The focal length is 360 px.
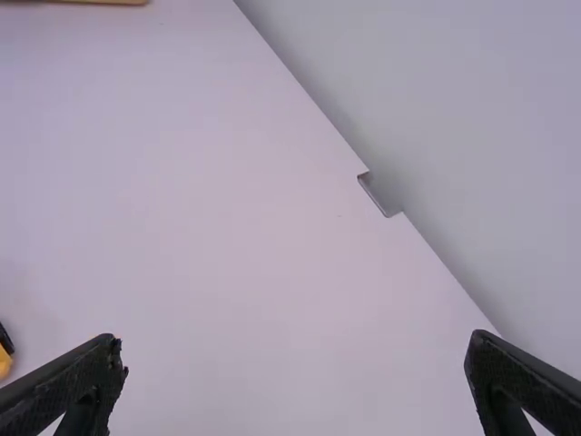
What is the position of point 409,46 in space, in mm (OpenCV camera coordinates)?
(133, -198, 398)

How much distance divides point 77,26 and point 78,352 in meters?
0.449

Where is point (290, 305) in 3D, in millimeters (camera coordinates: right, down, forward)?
(-1, 74, 315)

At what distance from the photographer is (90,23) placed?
1.340 ft

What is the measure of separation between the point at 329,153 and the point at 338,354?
0.246m

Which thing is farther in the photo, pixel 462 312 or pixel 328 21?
pixel 328 21

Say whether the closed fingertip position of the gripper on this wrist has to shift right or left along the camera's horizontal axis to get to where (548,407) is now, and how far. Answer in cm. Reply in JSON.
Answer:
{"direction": "right", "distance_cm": 4.7}

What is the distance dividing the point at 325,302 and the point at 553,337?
258 millimetres

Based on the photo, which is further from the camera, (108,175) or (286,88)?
(286,88)

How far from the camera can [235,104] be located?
0.429m

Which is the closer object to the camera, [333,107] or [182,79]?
[182,79]

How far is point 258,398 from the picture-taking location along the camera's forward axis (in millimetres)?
265

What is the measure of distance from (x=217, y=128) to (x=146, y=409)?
28.1cm

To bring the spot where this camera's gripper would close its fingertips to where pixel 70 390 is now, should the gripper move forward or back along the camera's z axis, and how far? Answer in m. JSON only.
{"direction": "back", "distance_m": 0.020}

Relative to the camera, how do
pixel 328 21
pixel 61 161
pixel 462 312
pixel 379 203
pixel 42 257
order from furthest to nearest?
pixel 328 21
pixel 379 203
pixel 462 312
pixel 61 161
pixel 42 257

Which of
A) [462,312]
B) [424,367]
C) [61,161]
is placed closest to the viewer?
[61,161]

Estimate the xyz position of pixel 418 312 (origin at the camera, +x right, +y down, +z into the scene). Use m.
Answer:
(0.131, 0.094, 0.366)

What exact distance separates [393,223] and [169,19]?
39.5 cm

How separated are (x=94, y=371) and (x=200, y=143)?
12.58 inches

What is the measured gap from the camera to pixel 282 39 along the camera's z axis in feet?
1.770

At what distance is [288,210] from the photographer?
0.373 meters

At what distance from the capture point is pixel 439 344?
0.354 meters

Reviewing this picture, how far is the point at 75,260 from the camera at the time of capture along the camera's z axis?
267 mm

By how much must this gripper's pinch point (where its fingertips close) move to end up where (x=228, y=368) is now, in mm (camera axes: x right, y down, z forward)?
(-49, 75, 173)

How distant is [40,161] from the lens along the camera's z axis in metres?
0.298

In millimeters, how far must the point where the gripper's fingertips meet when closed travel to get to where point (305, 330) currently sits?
222

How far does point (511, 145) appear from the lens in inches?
13.86
